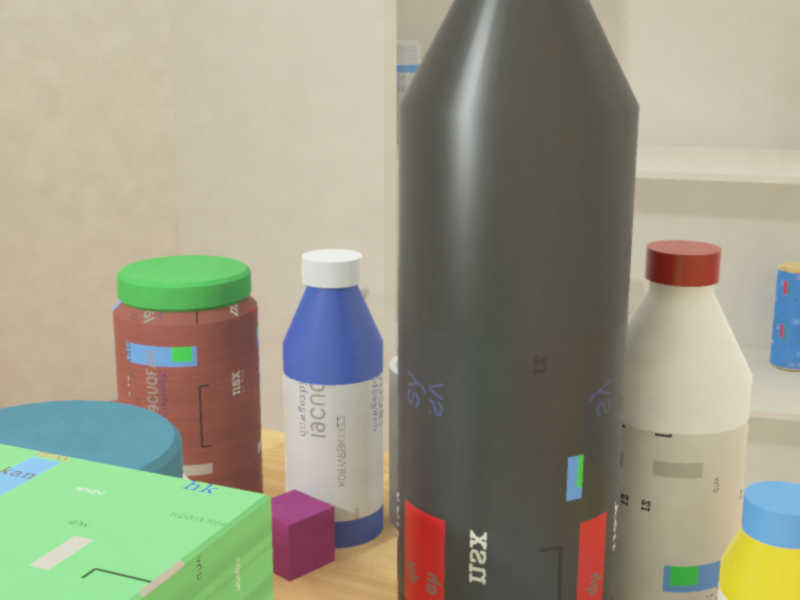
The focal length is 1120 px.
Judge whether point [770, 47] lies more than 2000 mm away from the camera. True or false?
false
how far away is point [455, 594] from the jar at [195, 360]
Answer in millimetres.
198 mm
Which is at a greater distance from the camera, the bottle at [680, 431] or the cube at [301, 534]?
the cube
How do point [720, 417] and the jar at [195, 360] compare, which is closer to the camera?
point [720, 417]
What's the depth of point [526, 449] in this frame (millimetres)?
401 mm
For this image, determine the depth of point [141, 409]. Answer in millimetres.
356 mm
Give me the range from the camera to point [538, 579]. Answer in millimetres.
415 mm
